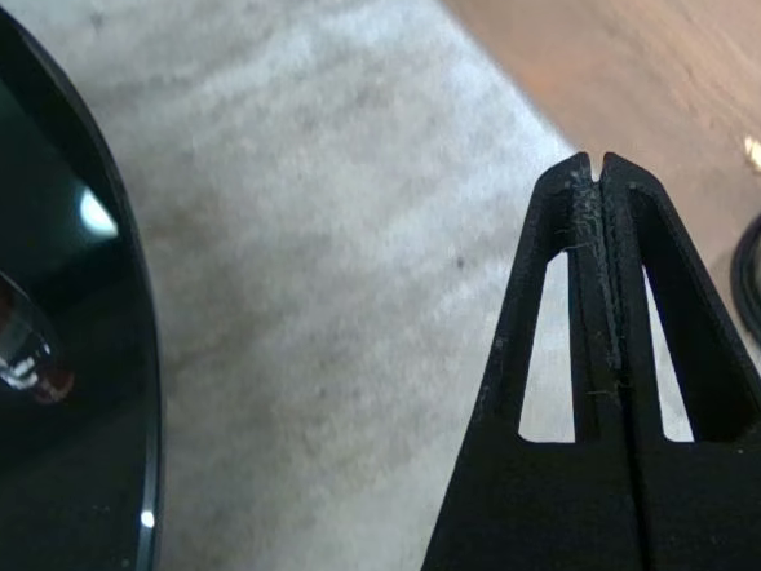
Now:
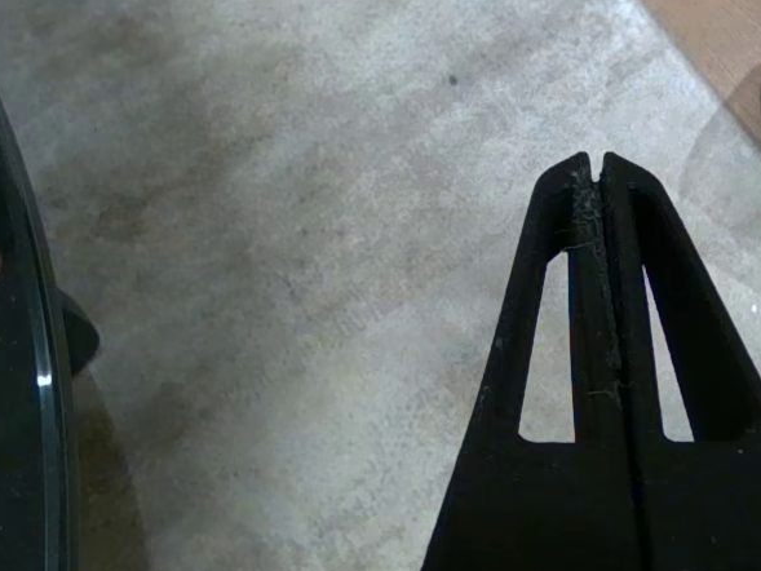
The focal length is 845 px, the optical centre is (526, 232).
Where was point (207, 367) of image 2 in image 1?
[223, 516]
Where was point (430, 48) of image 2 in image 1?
[441, 238]
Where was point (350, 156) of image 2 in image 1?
[367, 328]
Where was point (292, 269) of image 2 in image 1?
[309, 426]
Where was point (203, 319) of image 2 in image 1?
[223, 472]
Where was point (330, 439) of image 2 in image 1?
out of view
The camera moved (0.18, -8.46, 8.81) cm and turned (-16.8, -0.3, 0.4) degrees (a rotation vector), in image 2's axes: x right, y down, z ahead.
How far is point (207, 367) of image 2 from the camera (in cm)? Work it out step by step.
Match in image 1: (223, 516)
Lens distortion: small
Corrected for the turn = (223, 516) rotated by (16.8, 0.3, -0.4) degrees = (245, 260)
Disparity in y = 260 − 367 = -107 px
Pixels from centre = 260 − 232 = 28 px
Depth = (focal length × move down − pixels from centre × move ahead) / disparity = (845 × (-8.46) − 28 × 8.81) / (-107) = (-7148.7 − 246.68) / (-107) = -7395.38 / (-107) = 69.1 cm
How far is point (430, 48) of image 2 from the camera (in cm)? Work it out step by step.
Match in image 1: (441, 238)
Lens distortion: small
Corrected for the turn = (441, 238) rotated by (16.8, 0.3, -0.4) degrees = (441, -16)
Disparity in y = -16 − 48 = -64 px
Pixels from centre = -16 − 232 = -248 px
Depth = (focal length × move down − pixels from centre × move ahead) / disparity = (845 × (-8.46) − (-248) × 8.81) / (-64) = (-7148.7 − (-2184.88)) / (-64) = -4963.82 / (-64) = 77.6 cm
